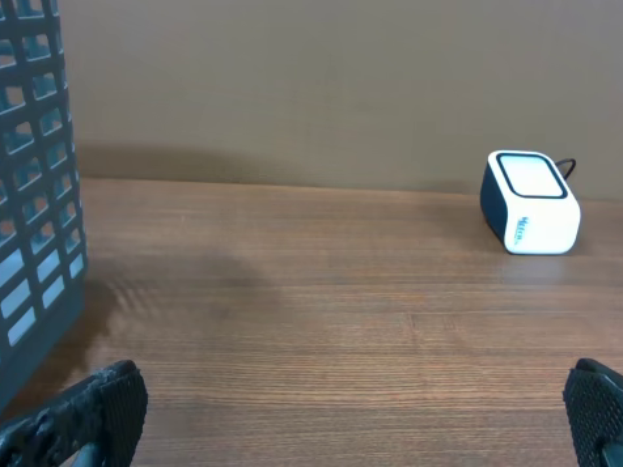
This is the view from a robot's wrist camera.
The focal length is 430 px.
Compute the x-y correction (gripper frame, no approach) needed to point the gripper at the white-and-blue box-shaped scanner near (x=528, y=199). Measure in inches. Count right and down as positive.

(7.6, 4.2)

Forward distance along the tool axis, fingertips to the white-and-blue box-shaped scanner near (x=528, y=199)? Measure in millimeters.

380

